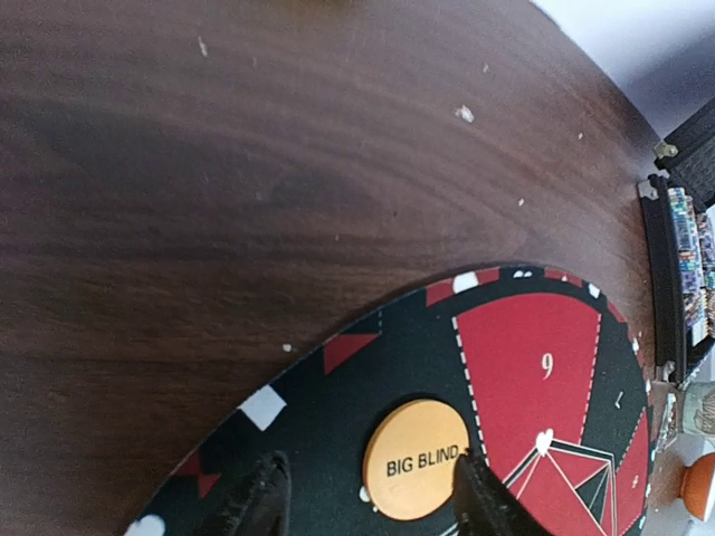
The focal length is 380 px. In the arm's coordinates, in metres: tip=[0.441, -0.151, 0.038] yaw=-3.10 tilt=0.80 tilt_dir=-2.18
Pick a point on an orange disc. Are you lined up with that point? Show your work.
Orange disc: at (416, 446)
Spot straight below the gripper: (330, 448)
Offset right in the image ≈ 0.033 m
Offset up in the image ≈ -0.003 m
Image right, in the arm's axes = (cos(yaw), sin(yaw)) = (cos(-3.10), sin(-3.10)) = (-0.999, -0.042)
Image up, in the arm's axes = (-sin(yaw), cos(yaw)) = (0.042, -0.999)
Move = offset right × image right + offset up × image up = 0.033 × (-0.999, -0.042) + (-0.003) × (0.042, -0.999) = (-0.033, 0.002) m
Goal = tip + move = (0.441, -0.151) + (-0.033, 0.002) = (0.408, -0.149) m
Distance to move = √((-0.033)² + 0.002²) = 0.033 m
Lined up (within 0.02 m)? 0.033 ≥ 0.02, so no
